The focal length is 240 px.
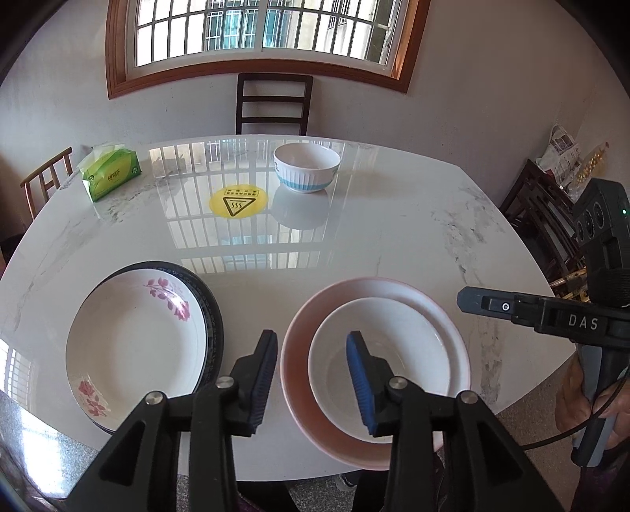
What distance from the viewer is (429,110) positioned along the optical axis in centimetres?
102.9

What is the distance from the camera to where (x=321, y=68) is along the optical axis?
82.1 cm

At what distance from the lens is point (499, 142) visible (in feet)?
3.883

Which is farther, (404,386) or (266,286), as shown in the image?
(266,286)

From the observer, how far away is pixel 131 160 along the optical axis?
0.368 meters

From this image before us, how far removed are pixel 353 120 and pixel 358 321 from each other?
3.994 feet

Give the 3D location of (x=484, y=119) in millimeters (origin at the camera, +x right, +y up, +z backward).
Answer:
(1152, 1012, -1048)

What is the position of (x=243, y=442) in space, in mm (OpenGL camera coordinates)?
(-60, -152, -170)

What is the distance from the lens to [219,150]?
1.624 feet

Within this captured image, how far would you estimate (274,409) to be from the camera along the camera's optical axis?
195mm

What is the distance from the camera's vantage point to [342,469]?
0.537 feet

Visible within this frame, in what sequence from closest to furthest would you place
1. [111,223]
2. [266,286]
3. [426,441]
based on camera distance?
[426,441] < [266,286] < [111,223]

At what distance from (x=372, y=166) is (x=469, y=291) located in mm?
465

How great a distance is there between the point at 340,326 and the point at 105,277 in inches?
12.55

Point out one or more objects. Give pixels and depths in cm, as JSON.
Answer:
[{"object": "black-rimmed plate", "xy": [214, 315], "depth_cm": 20.8}, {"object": "plain white bowl", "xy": [393, 347], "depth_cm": 19.1}, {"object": "white plate", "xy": [133, 347], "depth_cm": 19.0}, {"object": "counter", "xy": [393, 220], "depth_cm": 39.5}, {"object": "pale pink plate", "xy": [299, 354], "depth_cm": 15.9}, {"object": "round yellow sticker", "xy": [238, 199], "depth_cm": 37.6}]

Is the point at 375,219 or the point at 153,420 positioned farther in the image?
the point at 375,219

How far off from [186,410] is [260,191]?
38.2 cm

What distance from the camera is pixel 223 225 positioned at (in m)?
0.333
